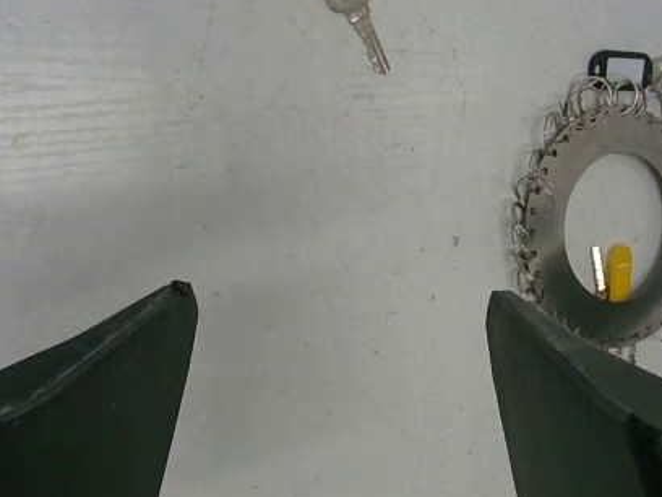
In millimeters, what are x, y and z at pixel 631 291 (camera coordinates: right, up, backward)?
(181, -26, -376)

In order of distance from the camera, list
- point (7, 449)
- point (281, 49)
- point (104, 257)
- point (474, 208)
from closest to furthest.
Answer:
point (7, 449), point (104, 257), point (281, 49), point (474, 208)

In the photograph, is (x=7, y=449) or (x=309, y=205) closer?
(x=7, y=449)

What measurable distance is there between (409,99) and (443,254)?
0.078 metres

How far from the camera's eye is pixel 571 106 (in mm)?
342

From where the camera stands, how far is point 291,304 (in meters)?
0.288

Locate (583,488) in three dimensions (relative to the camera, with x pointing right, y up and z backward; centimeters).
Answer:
(3.3, -3.2, -8.3)

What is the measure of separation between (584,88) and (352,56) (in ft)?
0.468

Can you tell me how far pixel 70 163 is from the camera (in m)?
0.245

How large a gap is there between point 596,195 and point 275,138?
194mm

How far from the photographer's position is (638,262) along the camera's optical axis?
37.7cm

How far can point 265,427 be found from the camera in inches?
11.36

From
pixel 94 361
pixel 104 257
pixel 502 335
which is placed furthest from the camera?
pixel 104 257

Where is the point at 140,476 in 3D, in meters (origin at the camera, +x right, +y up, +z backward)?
(-0.035, -0.041, -0.118)

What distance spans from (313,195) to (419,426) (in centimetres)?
13.0

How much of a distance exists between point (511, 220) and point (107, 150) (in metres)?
0.202

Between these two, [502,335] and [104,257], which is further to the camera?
[104,257]

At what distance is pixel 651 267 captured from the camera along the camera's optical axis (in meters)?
0.382

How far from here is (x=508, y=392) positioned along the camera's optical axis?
0.127m

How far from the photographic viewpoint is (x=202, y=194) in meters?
0.267

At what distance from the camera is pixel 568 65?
1.115ft

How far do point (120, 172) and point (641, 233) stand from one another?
11.69 inches

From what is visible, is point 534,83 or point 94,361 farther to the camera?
point 534,83
